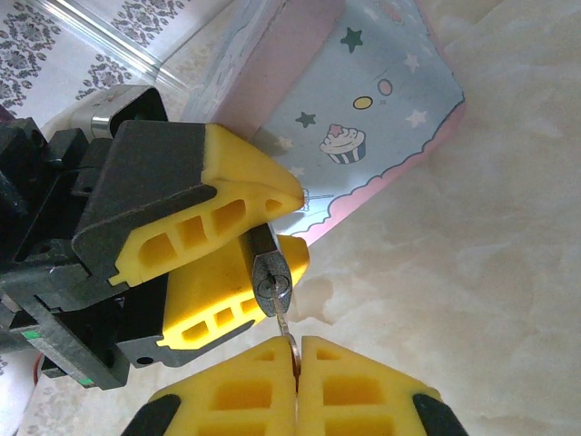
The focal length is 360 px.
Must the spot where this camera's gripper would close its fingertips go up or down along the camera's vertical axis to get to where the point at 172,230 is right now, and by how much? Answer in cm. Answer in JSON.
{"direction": "up", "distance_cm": 3.3}

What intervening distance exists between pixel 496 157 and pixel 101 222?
16.2cm

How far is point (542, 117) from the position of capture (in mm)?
154

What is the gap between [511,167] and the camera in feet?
0.511

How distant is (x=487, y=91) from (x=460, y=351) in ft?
0.413

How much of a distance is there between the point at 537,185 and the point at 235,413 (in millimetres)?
148

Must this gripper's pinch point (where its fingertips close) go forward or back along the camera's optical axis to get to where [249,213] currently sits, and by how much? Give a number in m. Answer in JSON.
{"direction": "forward", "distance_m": 0.021}

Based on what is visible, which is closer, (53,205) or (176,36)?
(53,205)

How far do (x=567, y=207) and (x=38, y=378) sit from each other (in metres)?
0.683

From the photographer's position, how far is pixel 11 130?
10.8cm

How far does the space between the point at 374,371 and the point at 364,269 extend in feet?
0.397

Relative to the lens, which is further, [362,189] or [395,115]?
[362,189]

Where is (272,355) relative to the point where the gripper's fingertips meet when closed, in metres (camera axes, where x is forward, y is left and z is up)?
(-0.013, 0.005, 0.005)

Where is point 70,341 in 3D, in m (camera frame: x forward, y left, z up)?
(0.111, 0.069, -0.038)

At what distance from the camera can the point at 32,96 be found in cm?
60.7

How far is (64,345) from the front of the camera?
112mm

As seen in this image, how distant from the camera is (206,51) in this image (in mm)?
531

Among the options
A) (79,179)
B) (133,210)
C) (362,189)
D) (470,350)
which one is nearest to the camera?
(133,210)

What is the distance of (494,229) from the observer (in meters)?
0.151

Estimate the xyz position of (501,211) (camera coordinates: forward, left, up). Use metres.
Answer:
(0.152, -0.090, 0.005)

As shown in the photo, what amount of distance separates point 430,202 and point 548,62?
81 mm

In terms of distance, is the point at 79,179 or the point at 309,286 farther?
the point at 309,286

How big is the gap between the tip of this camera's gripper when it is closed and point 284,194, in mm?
51

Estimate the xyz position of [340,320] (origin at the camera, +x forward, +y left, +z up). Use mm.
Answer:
(190, -27, -52)

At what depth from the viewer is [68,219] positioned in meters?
0.110

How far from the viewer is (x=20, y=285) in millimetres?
93

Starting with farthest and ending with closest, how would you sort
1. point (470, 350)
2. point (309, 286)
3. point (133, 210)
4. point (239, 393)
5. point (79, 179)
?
point (309, 286) → point (470, 350) → point (79, 179) → point (133, 210) → point (239, 393)
